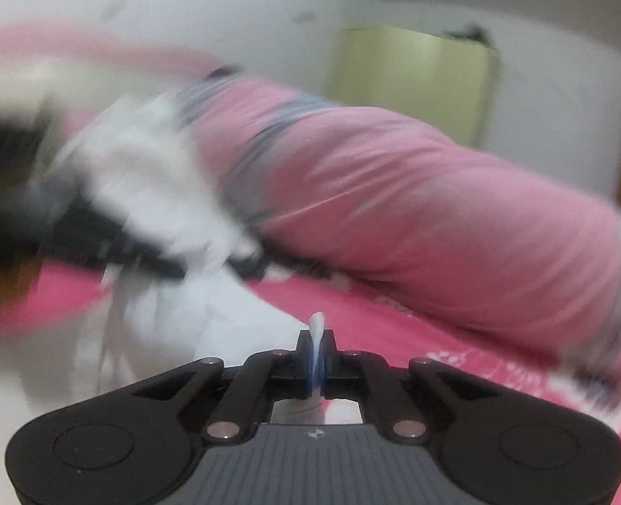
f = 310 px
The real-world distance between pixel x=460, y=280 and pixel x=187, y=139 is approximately 0.524 meters.
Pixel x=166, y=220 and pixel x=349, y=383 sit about 0.451 meters from each other.
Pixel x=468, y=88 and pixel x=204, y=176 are 1.681 meters apart.
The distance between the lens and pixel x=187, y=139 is 0.549 meters.
